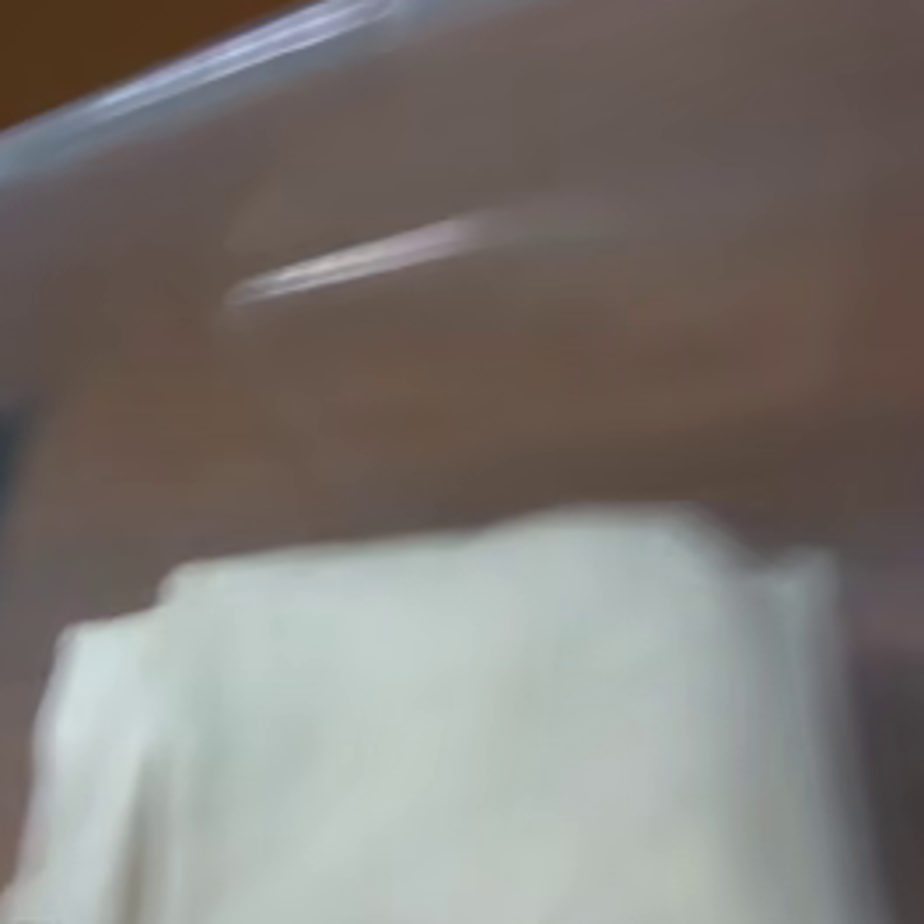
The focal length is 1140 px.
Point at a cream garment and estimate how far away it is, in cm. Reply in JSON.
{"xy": [425, 747], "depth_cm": 16.7}
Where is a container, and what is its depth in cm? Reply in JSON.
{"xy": [915, 250], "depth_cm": 24.8}
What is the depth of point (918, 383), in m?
0.233
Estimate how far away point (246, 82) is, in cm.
17.1
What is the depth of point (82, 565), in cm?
34.6
